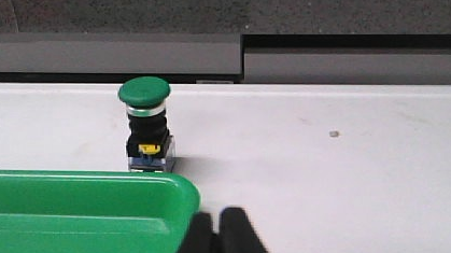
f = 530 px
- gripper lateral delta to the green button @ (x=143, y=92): 0.06 m left
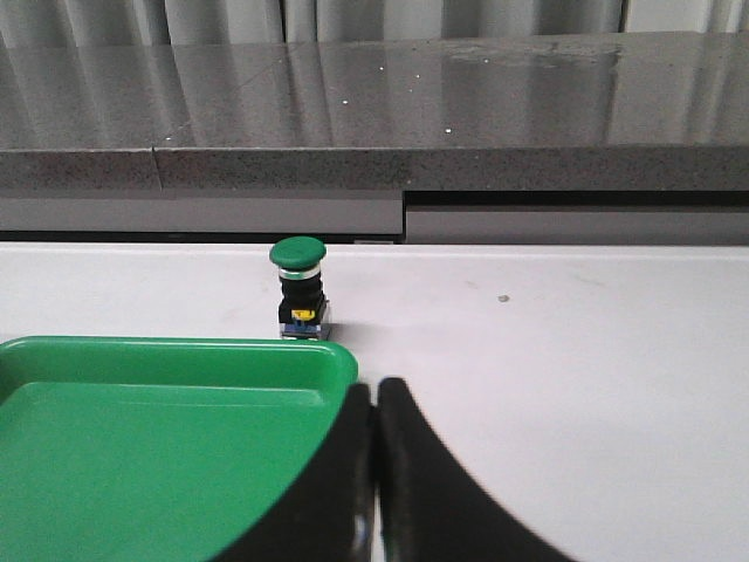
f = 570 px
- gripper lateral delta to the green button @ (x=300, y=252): 0.05 m left
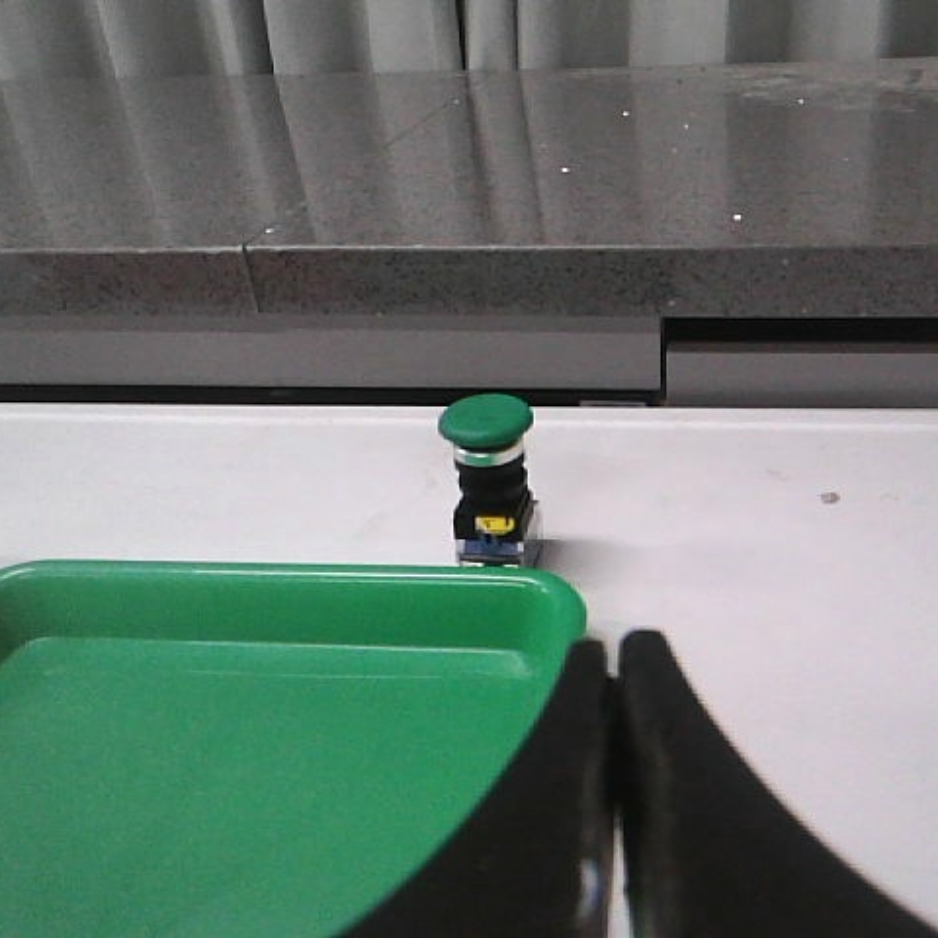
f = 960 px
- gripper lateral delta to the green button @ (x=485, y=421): 0.05 m left
